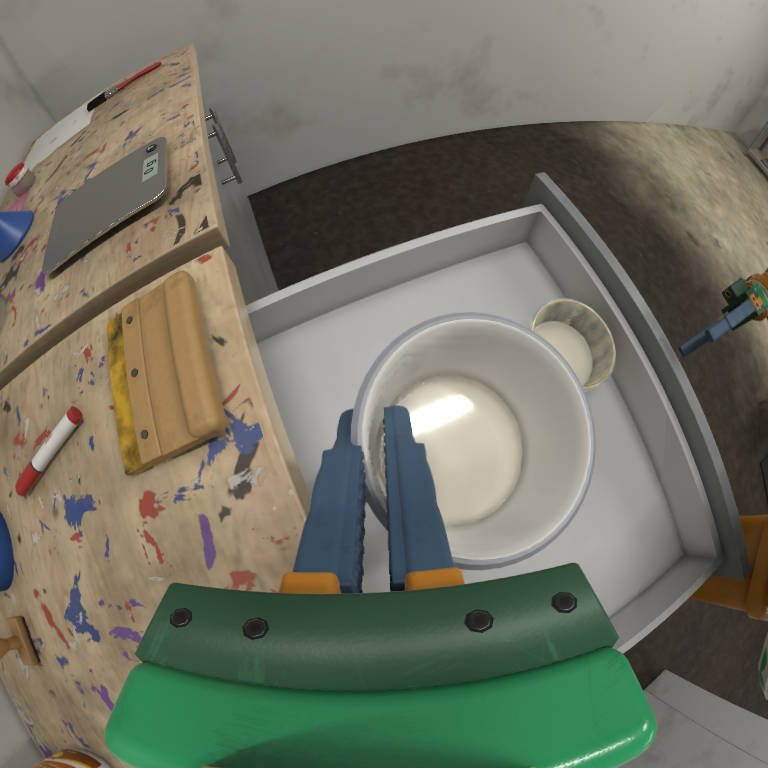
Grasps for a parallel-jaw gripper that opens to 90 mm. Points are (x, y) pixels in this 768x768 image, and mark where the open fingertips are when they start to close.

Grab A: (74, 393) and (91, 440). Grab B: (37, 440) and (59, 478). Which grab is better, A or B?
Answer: B

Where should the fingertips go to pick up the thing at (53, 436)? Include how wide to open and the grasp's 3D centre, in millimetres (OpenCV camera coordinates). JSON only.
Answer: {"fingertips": [[41, 434], [56, 481]], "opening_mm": 60, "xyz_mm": [-349, 76, 254]}

